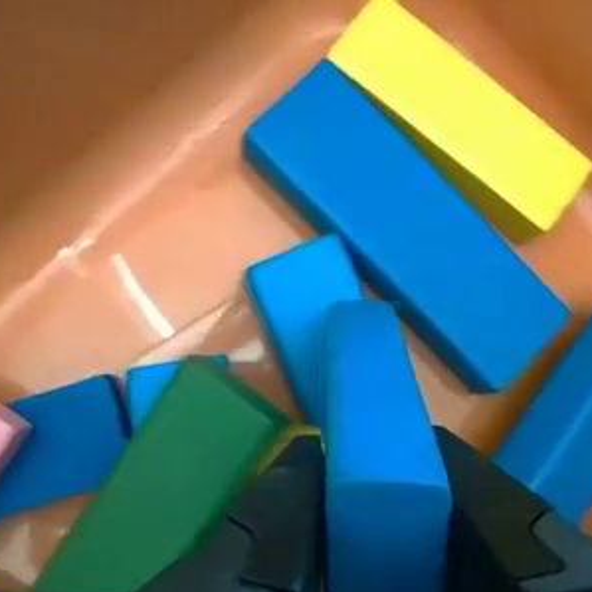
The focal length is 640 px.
### If the small yellow block at (507,159) slides right in the image, does the sideways gap between it and the blue bar at (331,151) get smaller?
no

### The arm nudges the small yellow block at (507,159) directly toward the blue bar at (331,151). In which image direction does the small yellow block at (507,159) move, left or right?
left

### To crop the green bar at (206,434) out of the photo while keeping the blue bar at (331,151), which edge should you trim from: bottom or top?
bottom

